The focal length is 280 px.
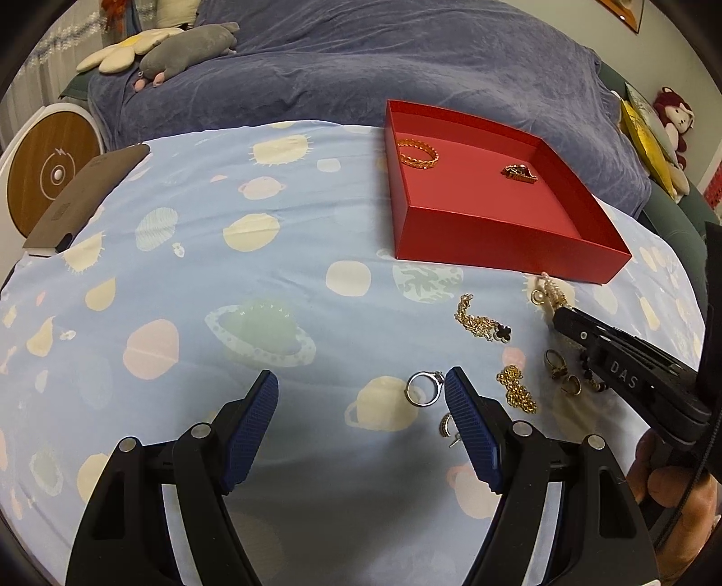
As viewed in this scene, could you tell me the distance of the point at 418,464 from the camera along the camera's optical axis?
0.129 metres

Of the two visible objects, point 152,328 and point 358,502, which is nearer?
point 358,502

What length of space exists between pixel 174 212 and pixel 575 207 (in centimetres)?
44.0

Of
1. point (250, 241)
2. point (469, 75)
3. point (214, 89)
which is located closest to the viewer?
point (250, 241)

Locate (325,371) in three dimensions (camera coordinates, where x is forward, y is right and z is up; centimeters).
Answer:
(15.1, -2.1, -3.8)

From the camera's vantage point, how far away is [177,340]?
0.148m

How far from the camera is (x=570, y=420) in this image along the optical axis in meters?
0.145

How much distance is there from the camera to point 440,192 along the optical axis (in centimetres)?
25.6

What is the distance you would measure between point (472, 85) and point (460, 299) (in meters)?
0.813

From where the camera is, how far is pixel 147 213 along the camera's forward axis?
203mm

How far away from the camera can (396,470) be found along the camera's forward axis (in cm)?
12.6

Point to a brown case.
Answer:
(85, 199)

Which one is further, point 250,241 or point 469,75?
point 469,75

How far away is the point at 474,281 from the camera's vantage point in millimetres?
197

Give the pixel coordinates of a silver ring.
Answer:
(420, 388)

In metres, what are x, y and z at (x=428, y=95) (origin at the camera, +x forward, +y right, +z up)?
(0.584, 0.175, 0.558)

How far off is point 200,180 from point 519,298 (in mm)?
317

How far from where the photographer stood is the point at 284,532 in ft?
0.331

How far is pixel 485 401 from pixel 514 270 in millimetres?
157
